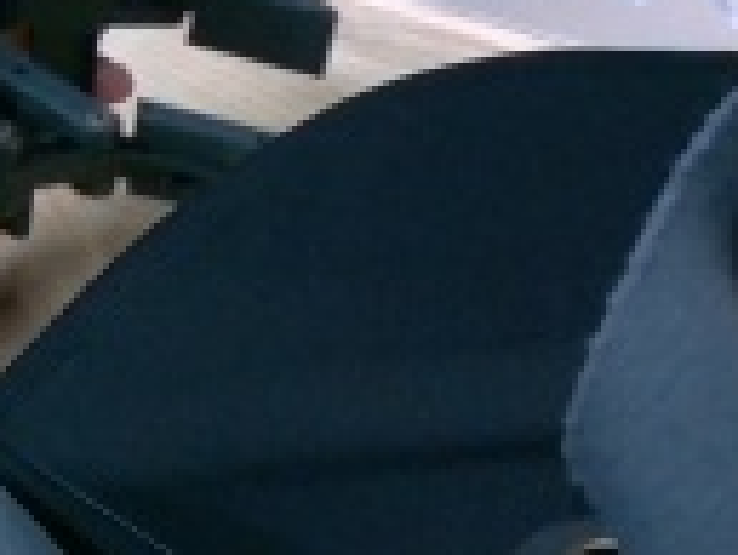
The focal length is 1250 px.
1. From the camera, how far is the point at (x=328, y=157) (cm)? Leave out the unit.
22.4
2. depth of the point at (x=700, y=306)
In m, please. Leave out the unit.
0.070
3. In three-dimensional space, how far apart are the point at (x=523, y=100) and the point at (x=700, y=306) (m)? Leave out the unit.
0.152
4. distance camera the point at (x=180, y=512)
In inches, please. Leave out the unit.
7.9
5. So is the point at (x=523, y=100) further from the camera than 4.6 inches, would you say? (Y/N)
Y.
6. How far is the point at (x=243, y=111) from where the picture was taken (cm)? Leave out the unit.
44.7
